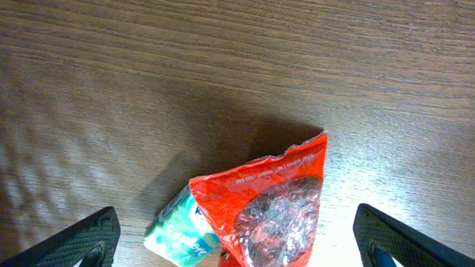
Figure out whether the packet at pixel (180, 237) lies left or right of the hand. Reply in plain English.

Compared with the jaws, the packet at pixel (180, 237) is off to the left.

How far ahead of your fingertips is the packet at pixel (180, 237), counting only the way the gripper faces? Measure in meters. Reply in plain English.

For the fingertips to be even with the packet at pixel (180, 237), the arm must advance 0.070 m.

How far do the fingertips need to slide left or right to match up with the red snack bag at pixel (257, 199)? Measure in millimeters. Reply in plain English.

I need to move sideways to line up with the red snack bag at pixel (257, 199), and the move is 14 mm right.

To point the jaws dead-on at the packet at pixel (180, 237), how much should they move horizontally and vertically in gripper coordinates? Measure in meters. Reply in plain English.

To line the gripper up with the packet at pixel (180, 237) in its own frame, it should move 0.047 m left and 0.092 m down.

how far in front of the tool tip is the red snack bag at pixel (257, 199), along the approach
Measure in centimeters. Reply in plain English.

Looking down the gripper's axis, the fingertips are behind the red snack bag at pixel (257, 199) by 5.2 cm.

